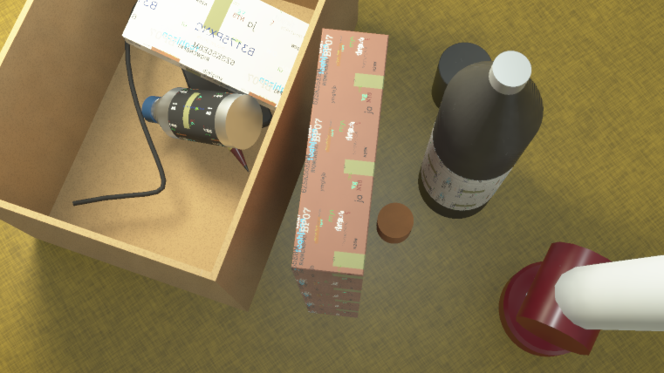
Input: Which is closest to the camera between the box @ (339, 172) and pixel (41, 15)?
Output: box @ (339, 172)
Input: So how far is the bottle @ (206, 117) from the box @ (339, 172)? Measure in inches. Leave out the unit.
Output: 9.2
Input: In three-dimensional space, how far apart are pixel (367, 37) and pixel (359, 195)? Measure in inches. Leave out the unit.
Output: 5.3
Input: Check: the bottle @ (206, 117) nearer than 20 inches to camera?
Output: No
Input: What's the depth to pixel (357, 28)? Measure in inches. Leave out the unit.
Output: 37.0
